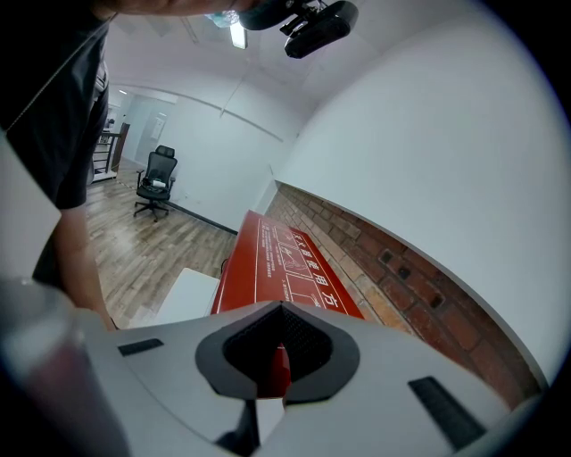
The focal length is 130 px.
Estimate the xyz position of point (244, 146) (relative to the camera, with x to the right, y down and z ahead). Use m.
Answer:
(-0.711, -1.653, 2.222)

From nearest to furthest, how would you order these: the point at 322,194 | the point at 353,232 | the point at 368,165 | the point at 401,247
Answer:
the point at 401,247
the point at 368,165
the point at 353,232
the point at 322,194

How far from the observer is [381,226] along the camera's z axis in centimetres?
28.5

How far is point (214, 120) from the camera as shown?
1.926 metres

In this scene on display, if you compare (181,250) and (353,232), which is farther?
(181,250)

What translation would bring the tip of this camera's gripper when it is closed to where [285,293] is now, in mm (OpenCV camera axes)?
(11, 12, 37)

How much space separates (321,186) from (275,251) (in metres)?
0.550

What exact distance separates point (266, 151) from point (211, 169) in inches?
43.11

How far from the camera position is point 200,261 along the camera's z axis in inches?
68.54

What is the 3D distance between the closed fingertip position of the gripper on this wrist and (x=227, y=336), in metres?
0.054

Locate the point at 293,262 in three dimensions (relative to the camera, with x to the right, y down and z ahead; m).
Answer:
(0.018, 0.045, 0.211)

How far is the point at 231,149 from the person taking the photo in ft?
7.223

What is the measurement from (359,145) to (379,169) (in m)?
0.233

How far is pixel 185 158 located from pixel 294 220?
8.507ft

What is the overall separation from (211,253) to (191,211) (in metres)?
1.197

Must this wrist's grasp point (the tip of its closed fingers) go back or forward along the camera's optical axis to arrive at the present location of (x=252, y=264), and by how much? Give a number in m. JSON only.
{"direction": "forward", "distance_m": 0.056}

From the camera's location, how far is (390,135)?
0.328 m

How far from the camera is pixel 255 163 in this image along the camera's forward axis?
236.9cm

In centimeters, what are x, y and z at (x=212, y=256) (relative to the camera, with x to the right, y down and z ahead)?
(-108.0, 34.0, 196.4)

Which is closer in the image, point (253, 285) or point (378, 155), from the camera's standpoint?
point (253, 285)

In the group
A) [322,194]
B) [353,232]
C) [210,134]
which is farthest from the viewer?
[210,134]

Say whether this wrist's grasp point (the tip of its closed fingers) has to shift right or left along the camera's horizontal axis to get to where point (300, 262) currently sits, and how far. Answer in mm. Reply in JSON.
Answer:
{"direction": "right", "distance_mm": 38}

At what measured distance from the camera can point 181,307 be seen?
0.481 metres

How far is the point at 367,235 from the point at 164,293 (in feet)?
5.763

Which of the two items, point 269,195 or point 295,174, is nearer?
point 295,174

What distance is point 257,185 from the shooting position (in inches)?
99.15

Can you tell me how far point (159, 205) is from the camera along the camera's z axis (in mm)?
2149
